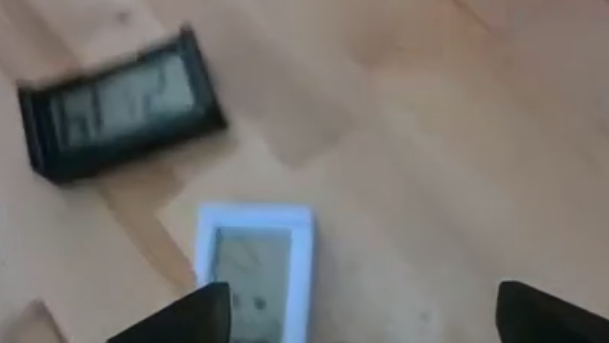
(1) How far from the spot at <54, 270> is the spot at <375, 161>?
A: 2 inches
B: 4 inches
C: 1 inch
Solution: B
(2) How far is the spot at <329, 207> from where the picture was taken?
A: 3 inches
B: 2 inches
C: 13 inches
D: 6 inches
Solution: D
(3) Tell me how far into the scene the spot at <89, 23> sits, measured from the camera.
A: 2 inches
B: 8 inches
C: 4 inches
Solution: B
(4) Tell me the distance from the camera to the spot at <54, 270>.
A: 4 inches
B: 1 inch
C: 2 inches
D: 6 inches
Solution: D
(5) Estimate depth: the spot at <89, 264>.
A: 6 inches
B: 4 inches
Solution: A
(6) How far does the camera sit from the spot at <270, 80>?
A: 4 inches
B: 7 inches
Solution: B
